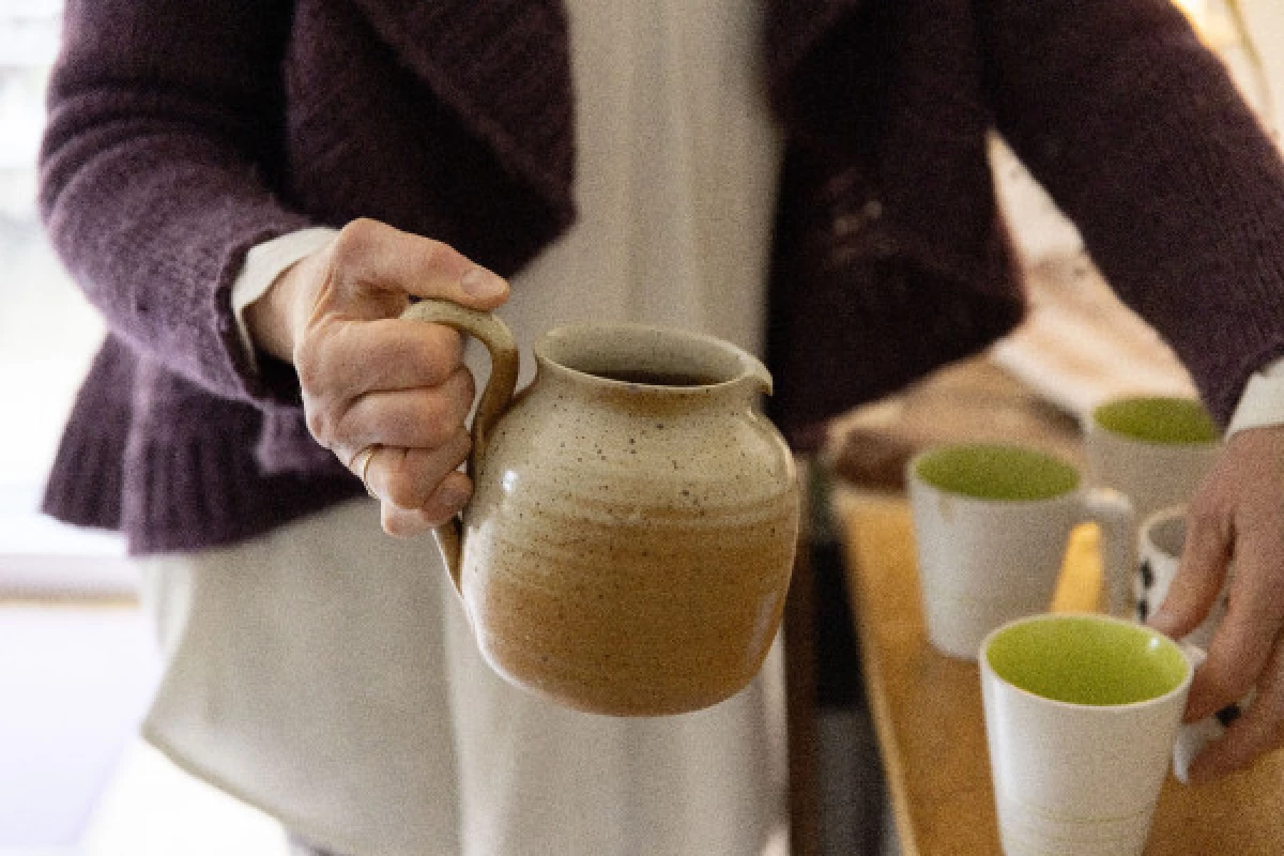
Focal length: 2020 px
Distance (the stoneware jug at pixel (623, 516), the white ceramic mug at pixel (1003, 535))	34.5 cm
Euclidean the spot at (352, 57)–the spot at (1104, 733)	42.0 cm
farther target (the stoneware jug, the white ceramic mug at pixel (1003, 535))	the white ceramic mug
